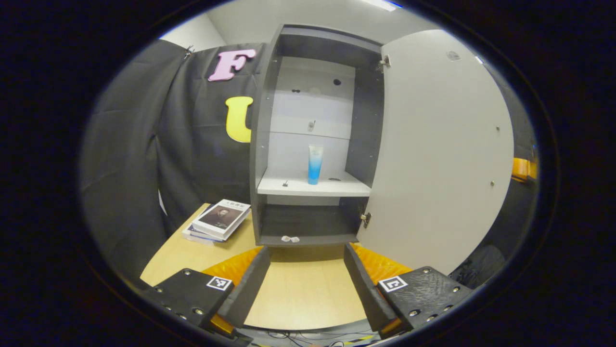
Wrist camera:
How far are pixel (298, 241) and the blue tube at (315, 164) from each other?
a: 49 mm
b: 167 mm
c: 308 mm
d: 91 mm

c

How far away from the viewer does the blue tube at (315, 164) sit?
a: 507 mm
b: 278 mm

a

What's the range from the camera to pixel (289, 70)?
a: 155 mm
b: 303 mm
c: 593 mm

c

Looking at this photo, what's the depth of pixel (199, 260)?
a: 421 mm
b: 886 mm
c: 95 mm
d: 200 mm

a

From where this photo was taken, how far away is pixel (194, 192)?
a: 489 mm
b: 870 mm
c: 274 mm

b

